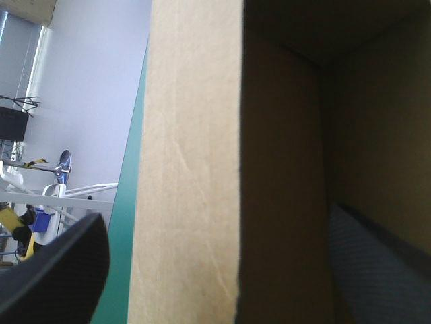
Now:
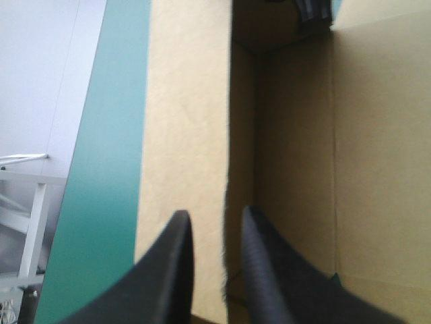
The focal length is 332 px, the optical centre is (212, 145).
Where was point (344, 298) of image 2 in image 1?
on the gripper
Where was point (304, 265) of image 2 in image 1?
on the gripper
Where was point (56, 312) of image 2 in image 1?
out of view
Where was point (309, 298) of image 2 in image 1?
on the gripper
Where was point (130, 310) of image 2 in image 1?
on the gripper
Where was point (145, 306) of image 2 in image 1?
on the gripper
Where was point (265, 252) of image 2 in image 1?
on the gripper
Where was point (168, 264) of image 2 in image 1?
on the gripper
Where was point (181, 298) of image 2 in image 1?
on the gripper
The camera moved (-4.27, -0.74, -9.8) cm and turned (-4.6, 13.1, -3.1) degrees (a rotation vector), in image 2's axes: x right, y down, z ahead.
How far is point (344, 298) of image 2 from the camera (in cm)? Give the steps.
Same point in image 1: it moves with the camera, so can't triangulate
Estimated depth ≈ 6.5 cm
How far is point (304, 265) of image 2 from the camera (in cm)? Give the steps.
Same point in image 1: it moves with the camera, so can't triangulate
Estimated depth ≈ 7.9 cm
